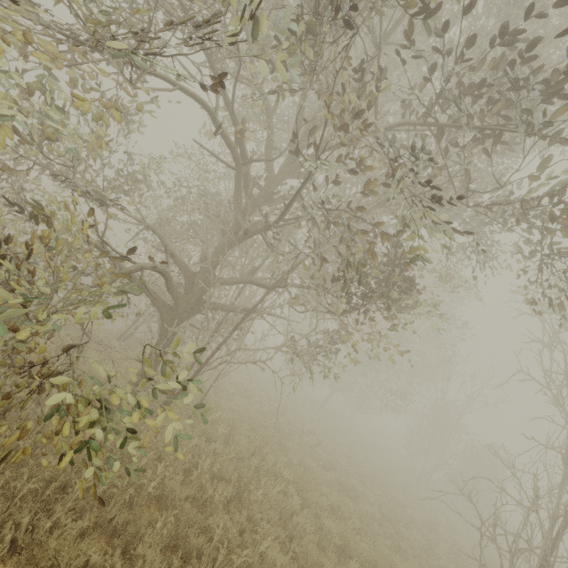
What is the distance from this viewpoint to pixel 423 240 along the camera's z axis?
333 centimetres

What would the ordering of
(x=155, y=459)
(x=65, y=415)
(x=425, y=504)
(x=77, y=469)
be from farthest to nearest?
(x=425, y=504) → (x=155, y=459) → (x=77, y=469) → (x=65, y=415)

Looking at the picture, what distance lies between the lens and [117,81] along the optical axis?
2.34 metres

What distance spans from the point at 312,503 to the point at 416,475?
18.2 metres

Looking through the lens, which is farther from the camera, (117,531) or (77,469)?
(77,469)

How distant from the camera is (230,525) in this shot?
5379mm

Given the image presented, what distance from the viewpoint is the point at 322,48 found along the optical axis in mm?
3178

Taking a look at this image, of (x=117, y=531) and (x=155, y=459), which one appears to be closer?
(x=117, y=531)

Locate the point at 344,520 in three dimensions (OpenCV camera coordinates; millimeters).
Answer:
(1891, 7359, 8836)

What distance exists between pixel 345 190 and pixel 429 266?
1374 centimetres

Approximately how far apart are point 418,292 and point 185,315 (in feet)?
17.5

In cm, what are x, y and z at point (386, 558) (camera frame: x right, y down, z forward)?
(291, 780, 806)

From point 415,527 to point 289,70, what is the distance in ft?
51.0

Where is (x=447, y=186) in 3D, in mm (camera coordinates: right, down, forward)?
(4036, -2395, 7000)

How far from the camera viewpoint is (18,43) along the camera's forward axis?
304 centimetres

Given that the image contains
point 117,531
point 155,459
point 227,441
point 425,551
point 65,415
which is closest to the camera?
point 65,415

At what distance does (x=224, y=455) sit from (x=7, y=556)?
4.29 metres

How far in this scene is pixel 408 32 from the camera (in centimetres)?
329

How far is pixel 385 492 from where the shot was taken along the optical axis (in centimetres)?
1375

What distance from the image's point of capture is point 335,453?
14367mm

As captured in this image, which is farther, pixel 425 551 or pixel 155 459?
pixel 425 551

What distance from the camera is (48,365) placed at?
117 inches
